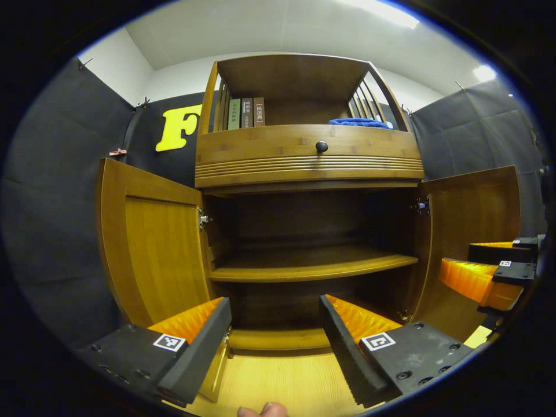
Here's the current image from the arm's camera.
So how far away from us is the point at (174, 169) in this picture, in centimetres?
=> About 81.2 centimetres.
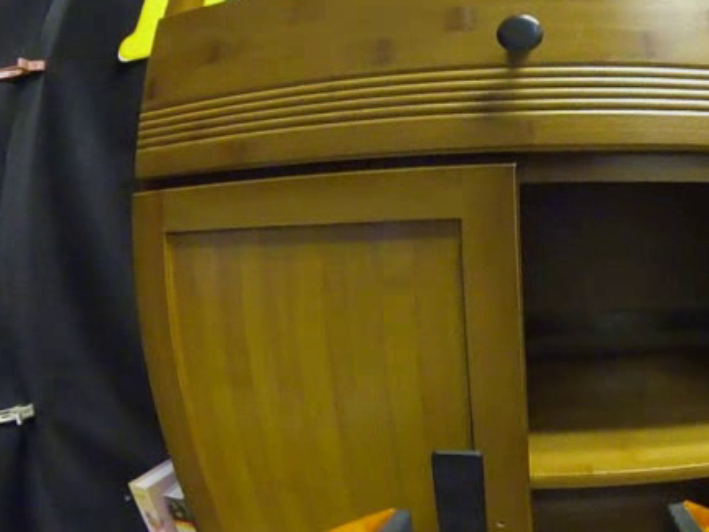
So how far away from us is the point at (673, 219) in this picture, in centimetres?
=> About 58.4 centimetres.
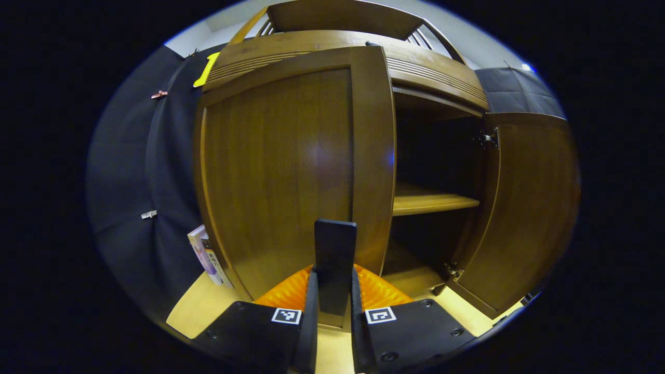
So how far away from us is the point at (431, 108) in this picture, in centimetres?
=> About 27.0 centimetres.
